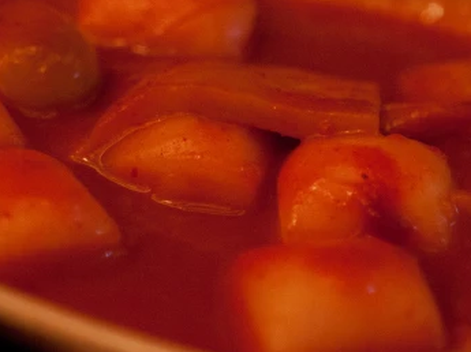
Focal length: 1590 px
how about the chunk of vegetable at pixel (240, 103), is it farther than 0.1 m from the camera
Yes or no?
Yes.

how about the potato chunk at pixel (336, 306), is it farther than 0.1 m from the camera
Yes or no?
Yes.

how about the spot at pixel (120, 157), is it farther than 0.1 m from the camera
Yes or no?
Yes.

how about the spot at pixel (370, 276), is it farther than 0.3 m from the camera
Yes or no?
No.

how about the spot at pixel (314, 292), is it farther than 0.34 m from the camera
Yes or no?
No.

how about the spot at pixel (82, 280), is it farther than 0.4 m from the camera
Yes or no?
No.

